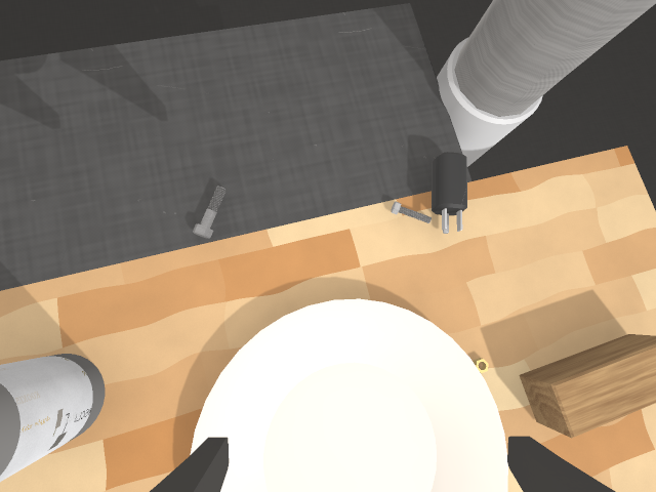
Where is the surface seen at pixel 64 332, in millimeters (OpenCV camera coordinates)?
(-188, 62, 243)

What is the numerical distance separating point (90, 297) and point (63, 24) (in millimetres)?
1562

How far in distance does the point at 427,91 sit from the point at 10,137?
34.6cm

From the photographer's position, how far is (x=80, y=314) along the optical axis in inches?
9.71

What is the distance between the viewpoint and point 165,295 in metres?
0.26

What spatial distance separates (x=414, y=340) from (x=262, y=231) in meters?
0.14

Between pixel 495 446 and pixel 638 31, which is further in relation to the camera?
pixel 638 31

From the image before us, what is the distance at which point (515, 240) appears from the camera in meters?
0.29

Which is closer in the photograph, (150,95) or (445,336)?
(445,336)

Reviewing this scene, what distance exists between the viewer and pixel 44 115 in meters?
0.27

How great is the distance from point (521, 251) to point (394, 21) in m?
0.24

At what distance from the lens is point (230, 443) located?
23.0cm

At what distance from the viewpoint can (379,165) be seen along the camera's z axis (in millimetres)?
292

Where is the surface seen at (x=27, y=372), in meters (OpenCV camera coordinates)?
(-0.165, 0.070, 0.187)

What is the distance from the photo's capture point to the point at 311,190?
282 millimetres

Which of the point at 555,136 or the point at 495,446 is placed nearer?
the point at 495,446

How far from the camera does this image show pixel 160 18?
131.1cm
